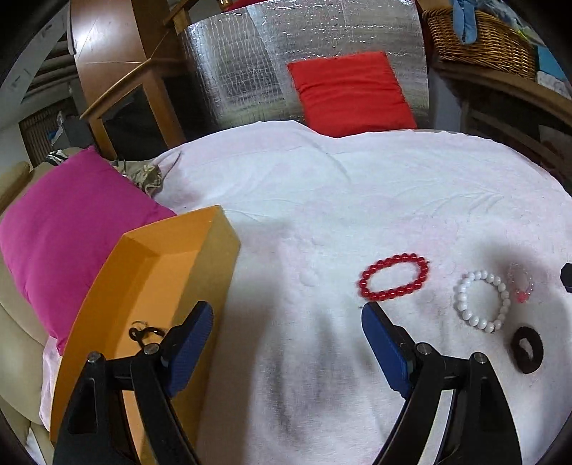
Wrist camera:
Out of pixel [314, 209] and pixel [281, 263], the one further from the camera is pixel [314, 209].
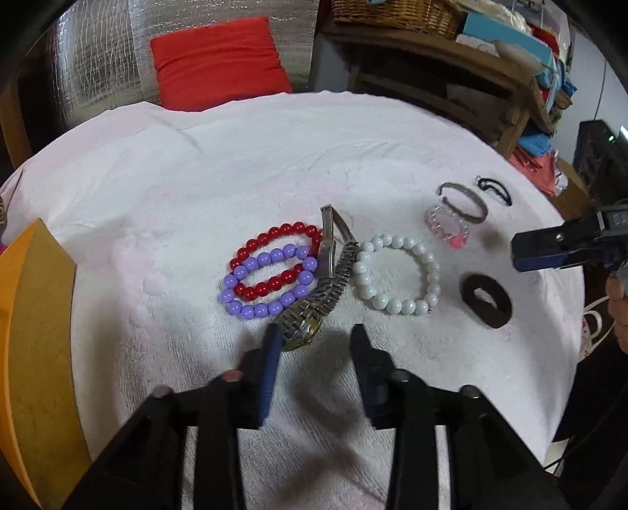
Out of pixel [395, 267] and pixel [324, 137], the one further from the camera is pixel [324, 137].
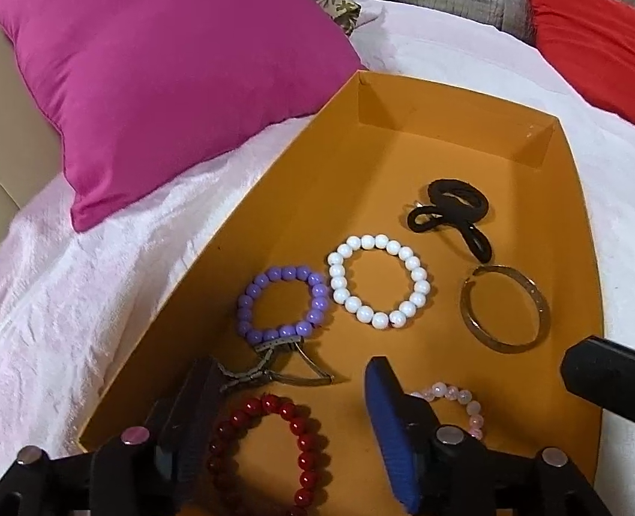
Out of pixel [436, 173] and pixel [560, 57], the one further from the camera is pixel [560, 57].
